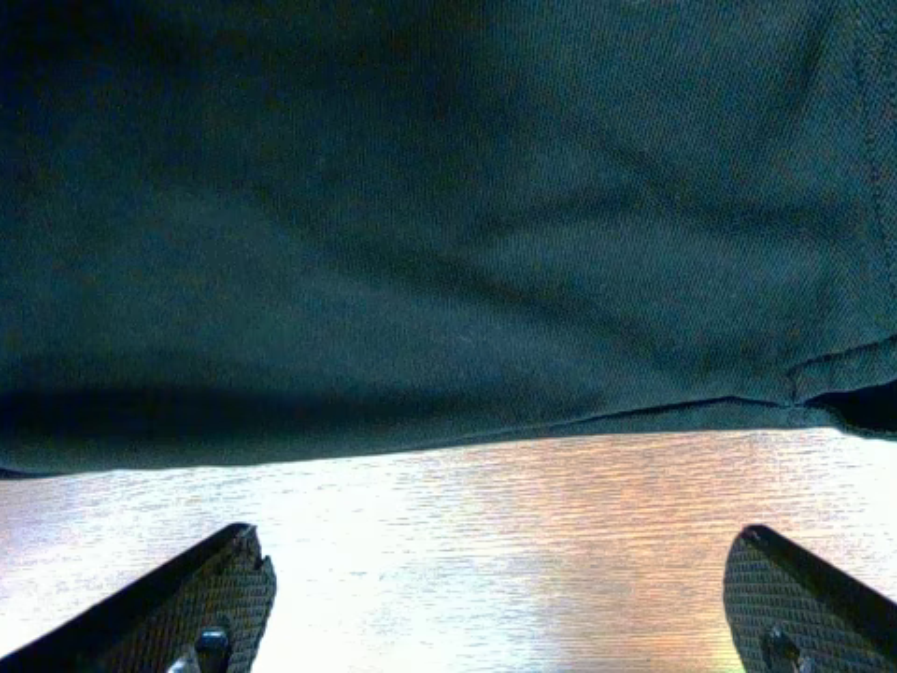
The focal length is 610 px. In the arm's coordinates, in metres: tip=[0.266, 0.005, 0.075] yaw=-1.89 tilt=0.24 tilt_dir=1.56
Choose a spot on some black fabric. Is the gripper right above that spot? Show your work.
Black fabric: pixel (311, 230)
Going straight down, the gripper lands at: (567, 320)
Offset right in the picture ≈ -0.075 m
Offset up in the picture ≈ 0.019 m
Picture right, in the arm's axes = (cos(yaw), sin(yaw)) = (cos(-1.89), sin(-1.89)) = (-0.314, -0.949)
Picture up, in the arm's axes = (-sin(yaw), cos(yaw)) = (0.949, -0.314)
Move = offset right × picture right + offset up × picture up = -0.075 × (-0.314, -0.949) + 0.019 × (0.949, -0.314) = (0.042, 0.065) m
New position = tip + move = (0.266, 0.005) + (0.042, 0.065) = (0.308, 0.070) m
Distance to move = √(0.042² + 0.065²) = 0.077 m
Lined up (within 0.02 m)? 0.077 ≥ 0.02, so no
